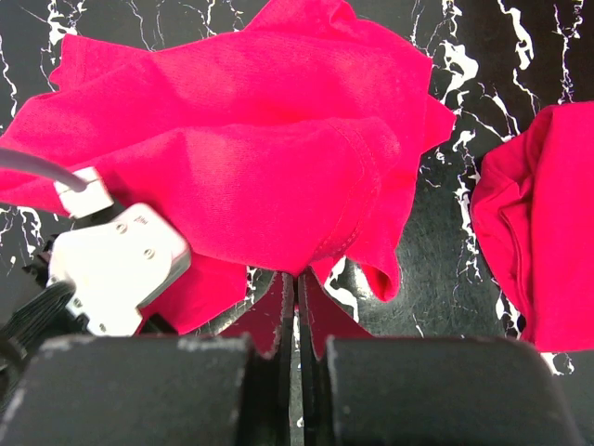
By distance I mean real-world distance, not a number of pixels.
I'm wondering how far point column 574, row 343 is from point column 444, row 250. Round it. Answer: Estimated: 12 cm.
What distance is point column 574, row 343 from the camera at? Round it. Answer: That's 27 cm.
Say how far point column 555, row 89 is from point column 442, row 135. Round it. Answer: It comes to 11 cm.
